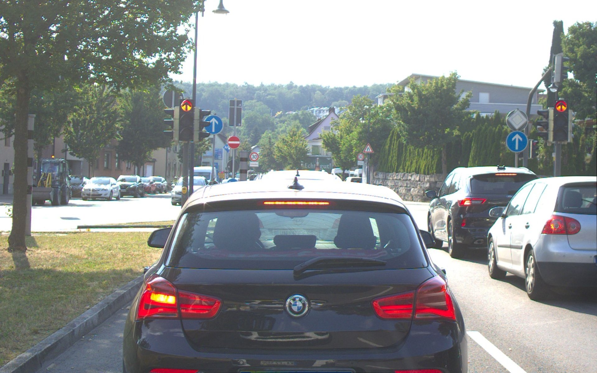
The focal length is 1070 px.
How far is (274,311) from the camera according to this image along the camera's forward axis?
4.89 meters

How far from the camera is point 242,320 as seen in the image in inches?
193

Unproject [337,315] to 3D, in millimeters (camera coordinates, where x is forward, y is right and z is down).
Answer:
(4902, 190, 606)

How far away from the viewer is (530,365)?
28.0ft

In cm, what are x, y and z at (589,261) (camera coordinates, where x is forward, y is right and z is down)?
(1190, 327, 87)

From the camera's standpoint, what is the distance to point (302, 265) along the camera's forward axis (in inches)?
211

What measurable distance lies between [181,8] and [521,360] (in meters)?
9.60

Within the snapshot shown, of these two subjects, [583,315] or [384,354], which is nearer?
[384,354]

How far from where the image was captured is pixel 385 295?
4.89m

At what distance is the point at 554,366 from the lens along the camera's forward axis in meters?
8.42

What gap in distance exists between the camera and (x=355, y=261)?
5.45 metres

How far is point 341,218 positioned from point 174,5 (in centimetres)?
1191

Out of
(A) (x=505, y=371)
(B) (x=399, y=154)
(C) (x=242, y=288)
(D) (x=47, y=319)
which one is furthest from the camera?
(B) (x=399, y=154)

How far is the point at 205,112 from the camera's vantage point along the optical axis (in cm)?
2892

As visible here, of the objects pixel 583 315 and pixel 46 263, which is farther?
pixel 46 263

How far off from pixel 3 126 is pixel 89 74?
52.1 meters

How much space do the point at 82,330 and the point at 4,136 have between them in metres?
59.0

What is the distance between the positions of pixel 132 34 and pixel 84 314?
22.1ft

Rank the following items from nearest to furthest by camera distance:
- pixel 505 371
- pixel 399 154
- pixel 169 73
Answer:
pixel 505 371
pixel 169 73
pixel 399 154

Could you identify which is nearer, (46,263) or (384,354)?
(384,354)

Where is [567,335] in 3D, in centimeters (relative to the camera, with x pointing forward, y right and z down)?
(1005, 256, 144)

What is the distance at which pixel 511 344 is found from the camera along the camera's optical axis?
9517 millimetres

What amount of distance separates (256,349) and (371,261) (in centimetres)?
89
